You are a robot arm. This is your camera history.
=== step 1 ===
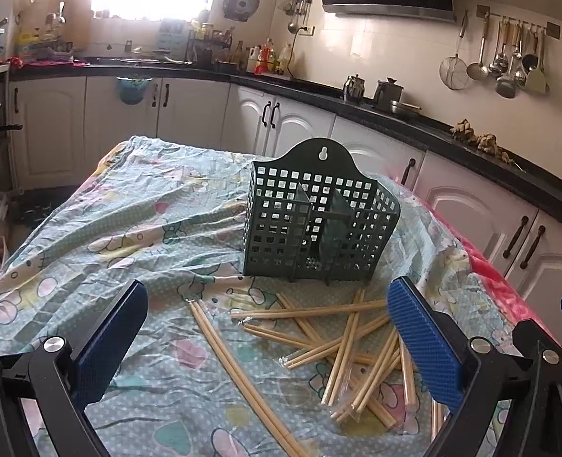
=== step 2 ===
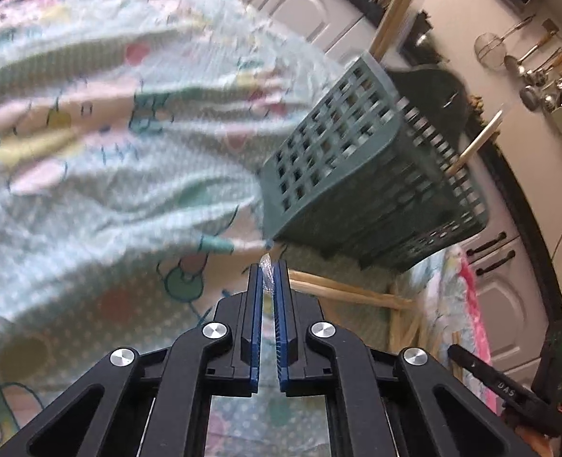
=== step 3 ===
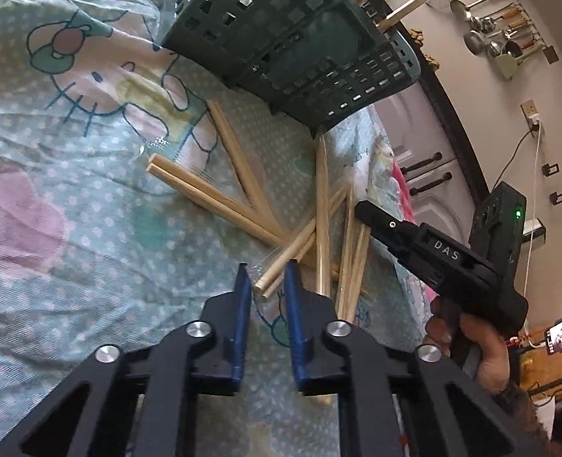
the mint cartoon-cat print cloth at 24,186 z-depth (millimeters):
68
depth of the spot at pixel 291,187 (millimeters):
194
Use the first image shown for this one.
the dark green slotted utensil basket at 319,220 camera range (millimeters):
336
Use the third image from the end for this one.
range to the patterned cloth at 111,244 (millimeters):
328
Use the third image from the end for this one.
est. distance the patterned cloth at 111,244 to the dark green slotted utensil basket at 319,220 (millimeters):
259
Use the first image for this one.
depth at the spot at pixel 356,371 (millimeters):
246
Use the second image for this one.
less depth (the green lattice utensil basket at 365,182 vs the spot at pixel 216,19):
green lattice utensil basket at 365,182
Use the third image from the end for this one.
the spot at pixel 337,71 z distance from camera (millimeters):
1611
